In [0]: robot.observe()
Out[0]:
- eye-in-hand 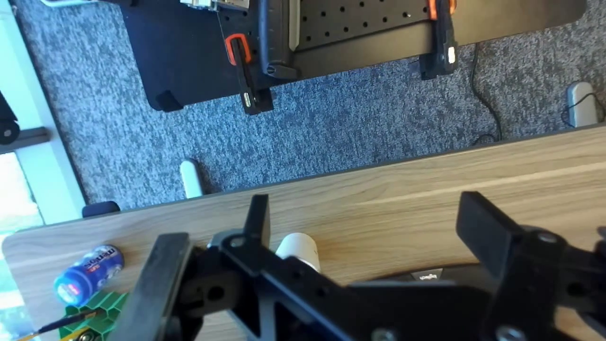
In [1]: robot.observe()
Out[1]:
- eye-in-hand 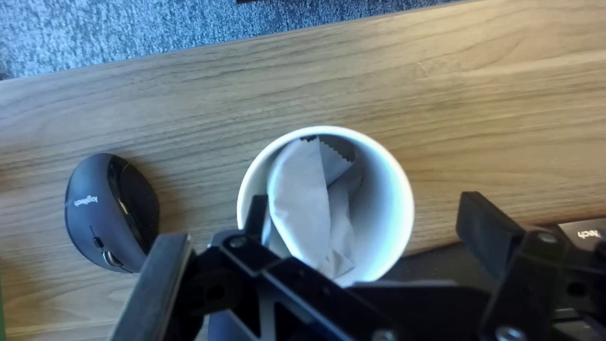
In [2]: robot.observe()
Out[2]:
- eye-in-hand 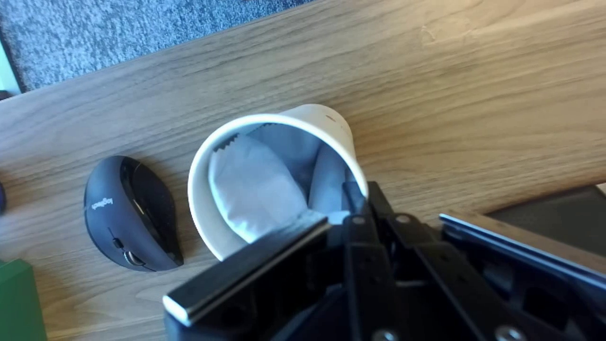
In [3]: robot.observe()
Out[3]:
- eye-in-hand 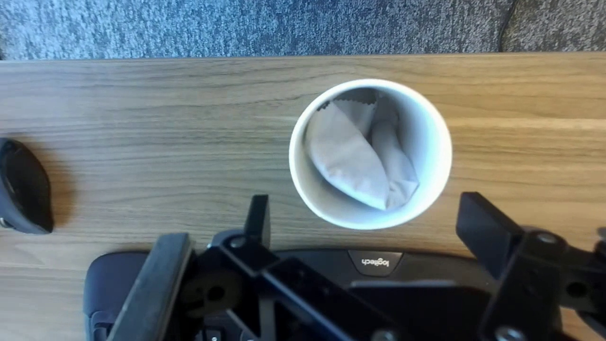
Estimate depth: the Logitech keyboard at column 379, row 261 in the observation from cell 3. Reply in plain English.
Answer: I'd estimate 312 millimetres.
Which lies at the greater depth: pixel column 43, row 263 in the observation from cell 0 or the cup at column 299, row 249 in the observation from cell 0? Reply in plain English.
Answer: The more distant is pixel column 43, row 263 in the observation from cell 0.
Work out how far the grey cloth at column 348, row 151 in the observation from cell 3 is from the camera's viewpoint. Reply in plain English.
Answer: Its depth is about 214 millimetres.
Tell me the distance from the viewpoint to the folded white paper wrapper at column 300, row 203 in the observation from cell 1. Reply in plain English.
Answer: Roughly 190 millimetres.
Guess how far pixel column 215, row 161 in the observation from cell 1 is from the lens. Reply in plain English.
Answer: About 288 millimetres from the camera.
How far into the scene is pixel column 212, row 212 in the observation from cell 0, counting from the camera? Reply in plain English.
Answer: Its depth is about 561 millimetres.
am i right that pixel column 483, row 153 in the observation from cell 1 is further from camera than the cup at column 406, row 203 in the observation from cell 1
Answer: yes
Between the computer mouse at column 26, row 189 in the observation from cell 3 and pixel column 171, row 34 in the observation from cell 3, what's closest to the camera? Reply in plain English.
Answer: That's the computer mouse at column 26, row 189 in the observation from cell 3.
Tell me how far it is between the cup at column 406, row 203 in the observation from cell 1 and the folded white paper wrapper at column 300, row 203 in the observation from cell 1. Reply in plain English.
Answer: About 56 millimetres.
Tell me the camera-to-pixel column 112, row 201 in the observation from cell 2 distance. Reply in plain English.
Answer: Estimated at 266 millimetres.
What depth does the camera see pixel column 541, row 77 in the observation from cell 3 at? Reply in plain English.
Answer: Estimated at 266 millimetres.
